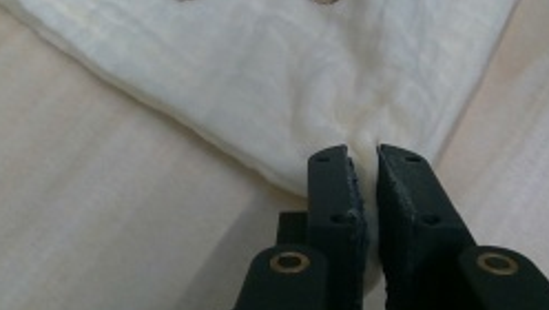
The cloth at (295, 58) appears at a camera distance of 0.114 m.
The picture puts the spot at pixel (160, 233) at a depth of 0.118 m.
By my estimate, the spot at pixel (474, 63) is 0.116 m from the camera.
